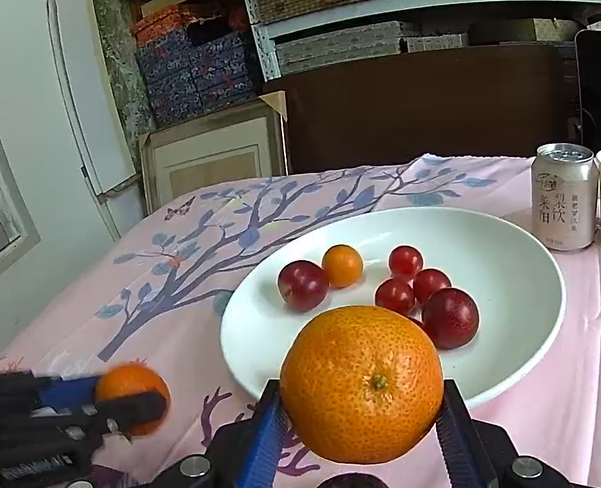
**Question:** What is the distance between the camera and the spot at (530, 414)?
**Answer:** 7.5 inches

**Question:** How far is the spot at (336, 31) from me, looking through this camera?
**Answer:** 43.8 inches

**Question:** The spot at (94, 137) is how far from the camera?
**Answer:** 54.0 inches

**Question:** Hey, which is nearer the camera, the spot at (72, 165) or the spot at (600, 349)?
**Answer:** the spot at (600, 349)

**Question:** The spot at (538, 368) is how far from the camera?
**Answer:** 8.5 inches

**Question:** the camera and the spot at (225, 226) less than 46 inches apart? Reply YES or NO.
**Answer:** YES

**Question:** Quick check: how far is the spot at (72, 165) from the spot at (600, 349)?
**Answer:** 61.5 inches

